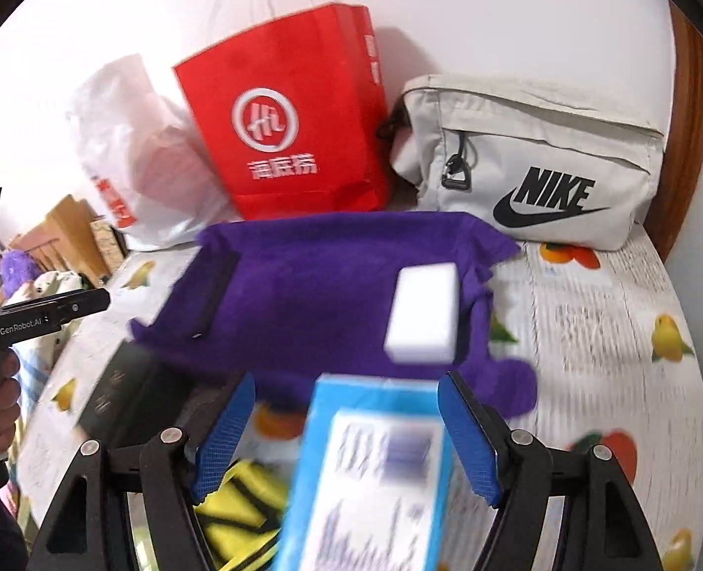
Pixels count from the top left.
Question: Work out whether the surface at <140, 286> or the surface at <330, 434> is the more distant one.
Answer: the surface at <140, 286>

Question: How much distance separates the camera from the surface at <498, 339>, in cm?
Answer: 24.6 centimetres

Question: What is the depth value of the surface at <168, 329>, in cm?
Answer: 29.3 centimetres

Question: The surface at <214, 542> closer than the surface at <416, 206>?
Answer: yes

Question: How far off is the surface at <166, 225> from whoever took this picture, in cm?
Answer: 40.1 centimetres

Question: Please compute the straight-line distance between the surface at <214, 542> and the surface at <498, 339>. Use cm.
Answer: 27.8 centimetres

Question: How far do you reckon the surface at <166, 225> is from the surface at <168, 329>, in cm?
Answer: 19.7 centimetres

